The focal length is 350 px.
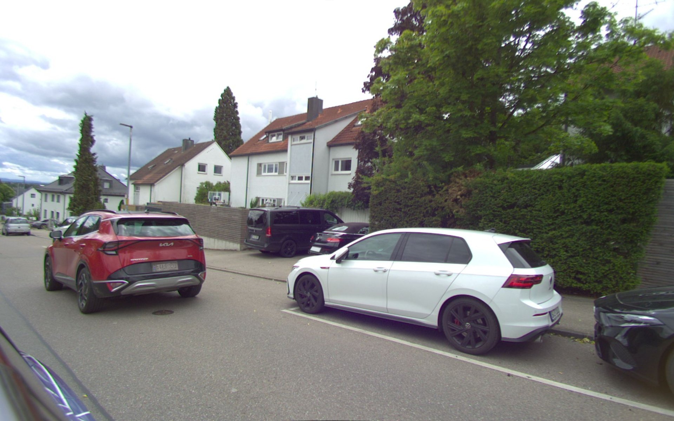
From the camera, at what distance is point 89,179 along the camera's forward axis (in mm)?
39544

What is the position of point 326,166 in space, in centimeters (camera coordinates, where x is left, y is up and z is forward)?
(31, 272, 2294)

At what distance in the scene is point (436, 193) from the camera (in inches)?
374

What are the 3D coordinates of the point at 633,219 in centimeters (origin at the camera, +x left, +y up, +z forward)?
(-571, -18, 662)

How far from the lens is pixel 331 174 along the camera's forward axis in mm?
22774

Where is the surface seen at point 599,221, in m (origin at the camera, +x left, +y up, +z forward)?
(-5.02, -0.23, 6.58)

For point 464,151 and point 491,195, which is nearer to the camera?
point 491,195

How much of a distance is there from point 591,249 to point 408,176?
14.3 feet

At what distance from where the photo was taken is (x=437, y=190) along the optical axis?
956 cm

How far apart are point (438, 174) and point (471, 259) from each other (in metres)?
5.24

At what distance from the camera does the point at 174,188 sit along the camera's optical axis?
3812 cm

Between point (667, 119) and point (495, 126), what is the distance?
25.0ft

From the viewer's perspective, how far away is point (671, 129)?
11182mm

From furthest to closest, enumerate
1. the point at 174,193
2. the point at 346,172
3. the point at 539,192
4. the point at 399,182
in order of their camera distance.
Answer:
1. the point at 174,193
2. the point at 346,172
3. the point at 399,182
4. the point at 539,192

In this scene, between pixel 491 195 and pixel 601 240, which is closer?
pixel 601 240

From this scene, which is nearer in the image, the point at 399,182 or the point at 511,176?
the point at 511,176

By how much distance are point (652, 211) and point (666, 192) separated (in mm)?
355

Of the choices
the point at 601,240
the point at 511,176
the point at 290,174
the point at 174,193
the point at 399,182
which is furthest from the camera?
the point at 174,193

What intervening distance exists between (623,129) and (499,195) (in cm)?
606

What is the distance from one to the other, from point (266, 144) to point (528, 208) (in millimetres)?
24976

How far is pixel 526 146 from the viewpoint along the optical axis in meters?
9.97

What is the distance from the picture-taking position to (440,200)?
28.3 ft

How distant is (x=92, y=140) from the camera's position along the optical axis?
39.9m
